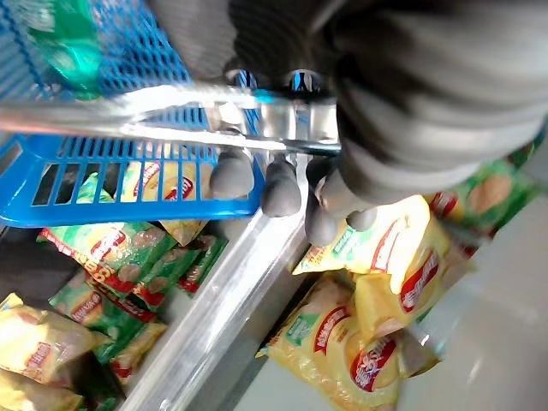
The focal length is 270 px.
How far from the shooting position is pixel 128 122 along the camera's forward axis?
0.306ft

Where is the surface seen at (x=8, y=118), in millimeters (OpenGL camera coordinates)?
(-85, 32, -83)

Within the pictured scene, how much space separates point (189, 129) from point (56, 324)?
57.9 cm

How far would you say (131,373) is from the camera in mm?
545

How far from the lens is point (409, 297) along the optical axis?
317mm

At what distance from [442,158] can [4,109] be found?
12.7 centimetres

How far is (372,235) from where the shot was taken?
31.5 cm

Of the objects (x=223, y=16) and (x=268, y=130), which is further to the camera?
(x=268, y=130)

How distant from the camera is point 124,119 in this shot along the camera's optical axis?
93mm

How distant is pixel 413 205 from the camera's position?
31.7cm

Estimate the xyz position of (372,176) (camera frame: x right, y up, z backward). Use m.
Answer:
(0.025, 0.012, -0.073)

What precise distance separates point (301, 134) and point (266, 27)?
0.049 meters

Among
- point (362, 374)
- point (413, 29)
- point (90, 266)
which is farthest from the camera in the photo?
point (90, 266)

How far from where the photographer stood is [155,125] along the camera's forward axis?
0.319 ft

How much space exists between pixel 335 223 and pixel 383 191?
4.3 centimetres

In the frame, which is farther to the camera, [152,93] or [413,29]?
[152,93]

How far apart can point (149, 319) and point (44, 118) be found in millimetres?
581

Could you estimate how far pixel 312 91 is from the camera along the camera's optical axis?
10.3 centimetres

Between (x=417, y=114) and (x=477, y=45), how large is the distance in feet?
0.046

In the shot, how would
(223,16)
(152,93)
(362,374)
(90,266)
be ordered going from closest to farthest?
(223,16) → (152,93) → (362,374) → (90,266)

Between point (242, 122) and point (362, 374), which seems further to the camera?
point (362, 374)

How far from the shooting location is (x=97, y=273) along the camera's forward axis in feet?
1.699

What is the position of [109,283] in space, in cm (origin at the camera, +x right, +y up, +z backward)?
(-33.4, -12.3, -52.7)
